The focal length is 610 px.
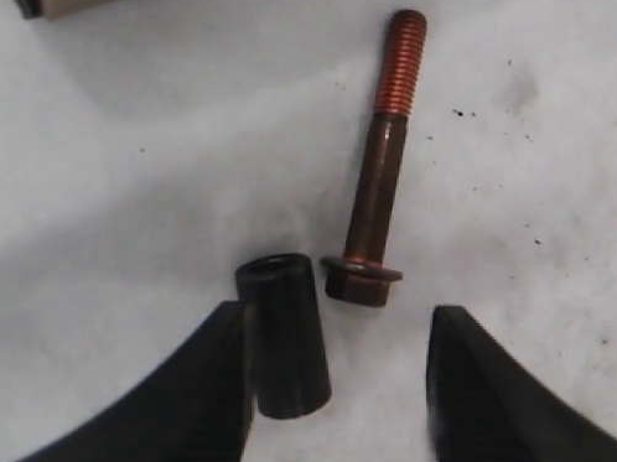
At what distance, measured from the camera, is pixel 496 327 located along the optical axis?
17.3cm

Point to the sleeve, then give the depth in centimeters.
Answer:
[284,336], 13.7 centimeters

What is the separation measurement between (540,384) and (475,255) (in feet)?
0.268

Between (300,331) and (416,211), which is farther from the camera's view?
(416,211)

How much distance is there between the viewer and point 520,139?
0.168 m

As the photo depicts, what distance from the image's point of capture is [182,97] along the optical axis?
13.5 cm

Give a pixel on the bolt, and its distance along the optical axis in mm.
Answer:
(376, 167), 147 mm

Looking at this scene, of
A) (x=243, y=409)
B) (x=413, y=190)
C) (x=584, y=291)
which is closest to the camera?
(x=243, y=409)

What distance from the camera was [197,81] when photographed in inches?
5.35

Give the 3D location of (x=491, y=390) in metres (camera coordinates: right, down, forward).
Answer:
(0.025, 0.022, 0.085)

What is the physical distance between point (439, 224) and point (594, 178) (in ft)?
0.179

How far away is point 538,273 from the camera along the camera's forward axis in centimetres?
17.6

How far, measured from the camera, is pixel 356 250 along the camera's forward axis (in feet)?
0.484

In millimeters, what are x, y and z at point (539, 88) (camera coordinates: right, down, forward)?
(65, -40, 168)

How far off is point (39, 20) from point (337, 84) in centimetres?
6.6

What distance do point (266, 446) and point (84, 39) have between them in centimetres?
10.2

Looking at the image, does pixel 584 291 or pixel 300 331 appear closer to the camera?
pixel 300 331

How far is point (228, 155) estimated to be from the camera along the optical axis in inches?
5.53

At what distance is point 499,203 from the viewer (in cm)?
16.8
